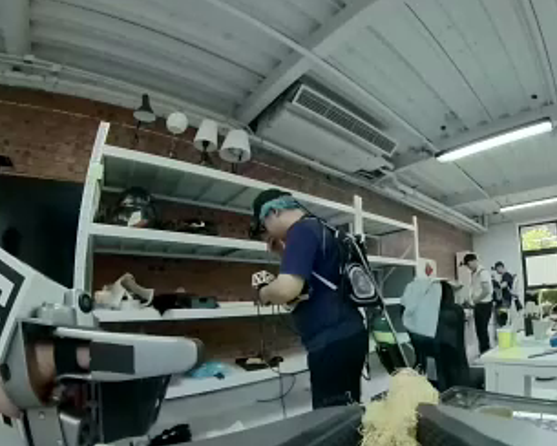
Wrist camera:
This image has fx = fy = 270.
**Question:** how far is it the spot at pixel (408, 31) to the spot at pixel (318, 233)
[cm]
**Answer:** Looks like 169.8 centimeters.

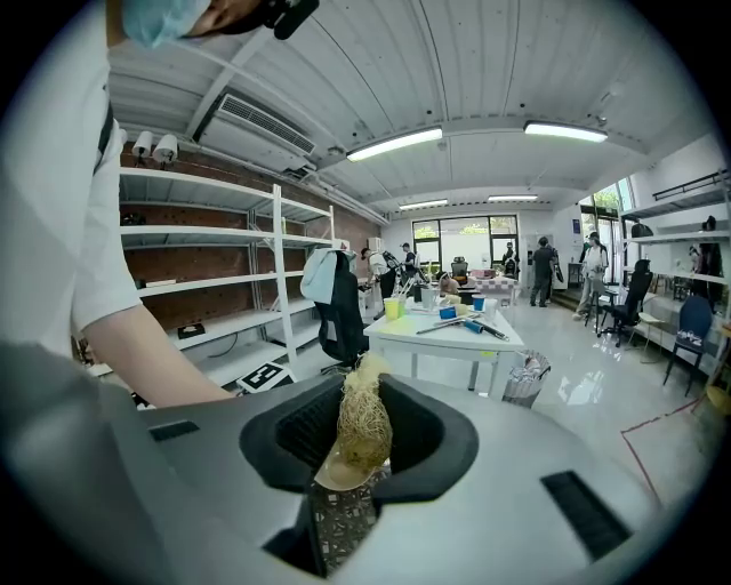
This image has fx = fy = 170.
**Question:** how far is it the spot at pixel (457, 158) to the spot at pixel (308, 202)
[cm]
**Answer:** Looks like 279.2 centimeters.

